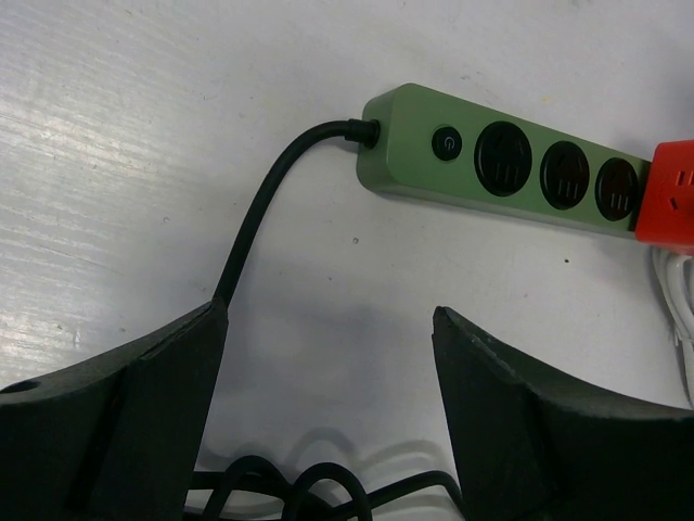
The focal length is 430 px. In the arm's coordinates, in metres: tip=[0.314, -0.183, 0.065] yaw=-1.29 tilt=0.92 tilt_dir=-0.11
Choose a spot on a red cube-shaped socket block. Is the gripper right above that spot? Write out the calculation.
Red cube-shaped socket block: pixel (666, 216)
Spot straight below the gripper: (280, 294)
Offset right in the picture ~ 0.208 m
Offset up in the picture ~ 0.042 m
Picture right, in the arm's axes = (cos(yaw), sin(yaw)) = (cos(-1.29), sin(-1.29)) = (0.277, -0.961)
Picture up, in the arm's axes = (-sin(yaw), cos(yaw)) = (0.961, 0.277)
Move = offset right * picture right + offset up * picture up = 0.208 * (0.277, -0.961) + 0.042 * (0.961, 0.277) = (0.098, -0.188) m
New position = tip + move = (0.314, -0.183) + (0.098, -0.188) = (0.412, -0.371) m
Distance to move = sqrt(0.098**2 + (-0.188)**2) = 0.212 m
Lined up (within 0.02 m)? 0.212 >= 0.02, so no
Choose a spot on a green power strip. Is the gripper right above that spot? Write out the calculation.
Green power strip: pixel (447, 149)
Spot straight below the gripper: (280, 294)
Offset right in the picture ~ 0.069 m
Offset up in the picture ~ 0.069 m
Picture right, in the arm's axes = (cos(yaw), sin(yaw)) = (cos(-1.29), sin(-1.29)) = (0.277, -0.961)
Picture up, in the arm's axes = (-sin(yaw), cos(yaw)) = (0.961, 0.277)
Move = offset right * picture right + offset up * picture up = 0.069 * (0.277, -0.961) + 0.069 * (0.961, 0.277) = (0.085, -0.047) m
New position = tip + move = (0.314, -0.183) + (0.085, -0.047) = (0.399, -0.230) m
Distance to move = sqrt(0.085**2 + (-0.047)**2) = 0.097 m
Lined up (within 0.02 m)? 0.097 >= 0.02, so no
